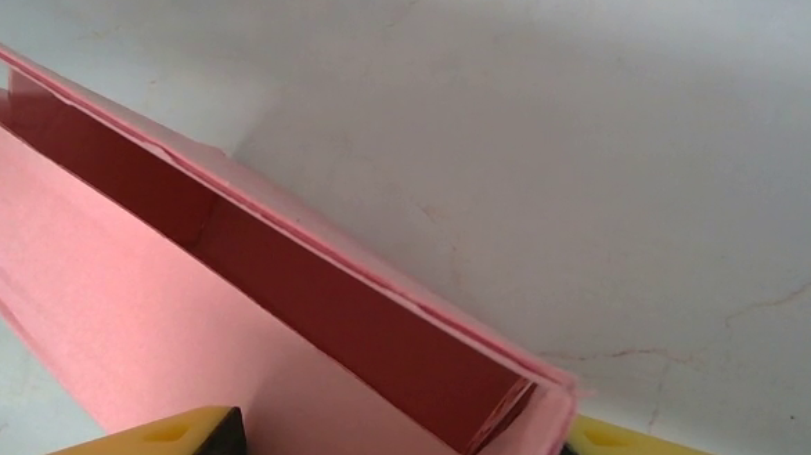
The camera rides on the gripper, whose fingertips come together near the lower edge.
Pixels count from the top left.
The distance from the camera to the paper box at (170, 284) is 0.105 m.
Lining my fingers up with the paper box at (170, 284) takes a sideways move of 0.042 m to the left.
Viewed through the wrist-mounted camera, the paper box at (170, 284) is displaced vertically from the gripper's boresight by 0.018 m up.
